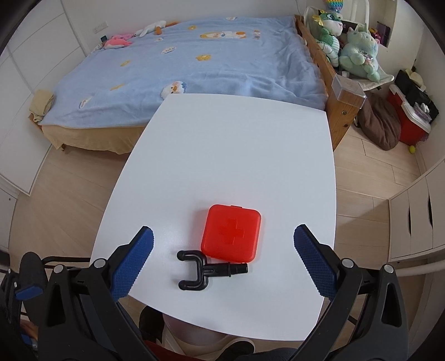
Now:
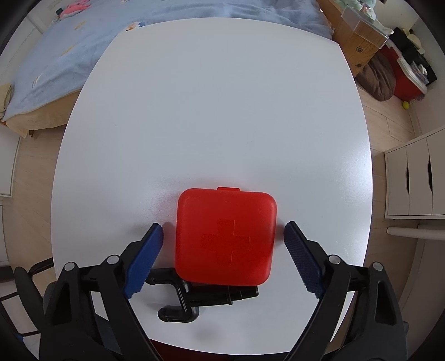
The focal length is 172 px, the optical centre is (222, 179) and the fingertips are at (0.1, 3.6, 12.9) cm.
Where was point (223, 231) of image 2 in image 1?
[230, 225]
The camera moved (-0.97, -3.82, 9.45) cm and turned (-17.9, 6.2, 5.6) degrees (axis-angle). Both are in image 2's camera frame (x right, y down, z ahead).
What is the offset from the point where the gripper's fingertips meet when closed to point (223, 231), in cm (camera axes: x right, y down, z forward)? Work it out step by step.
Match in image 1: (230, 225)
Lens distortion: small
With the camera's turn undone = (230, 225) rotated by (17.9, -6.2, -5.6) degrees = (213, 170)
Parallax in y = 170 − 231 = -61 px
Pixels from centre = 170 − 179 = -9 px
Depth = (focal length × move down − pixels from centre × move ahead) / parallax = (172 × (-3.82) − (-9) × 9.45) / (-61) = (-657.04 − (-85.05)) / (-61) = -571.99 / (-61) = 9.4 cm
Right of the camera = (x − centre x) × depth / focal length = (223 − 222) × 9.4 / 172 = 0.1 cm
Down from the camera = (y − centre y) × depth / focal length = (231 − 179) × 9.4 / 172 = 2.8 cm
Offset = (right, down, depth) − fingertips = (0.1, 2.8, 9.4) − (0.1, 3.6, 12.9) = (0.0, -0.8, -3.5) cm
Between the fingers? maybe
